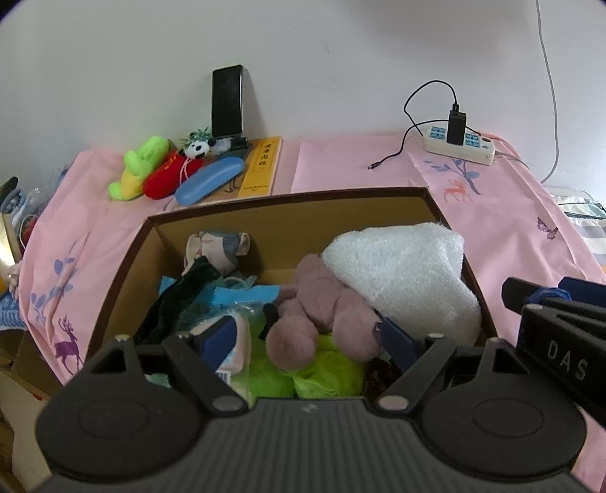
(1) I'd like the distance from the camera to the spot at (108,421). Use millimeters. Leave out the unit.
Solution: 43
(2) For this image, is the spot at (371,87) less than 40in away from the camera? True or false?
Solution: true
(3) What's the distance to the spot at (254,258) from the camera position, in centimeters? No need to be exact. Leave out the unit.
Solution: 34
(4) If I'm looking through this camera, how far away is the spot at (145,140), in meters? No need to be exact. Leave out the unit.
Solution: 0.60
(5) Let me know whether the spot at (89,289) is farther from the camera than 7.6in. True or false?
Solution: true
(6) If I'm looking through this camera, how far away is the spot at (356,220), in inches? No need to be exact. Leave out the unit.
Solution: 12
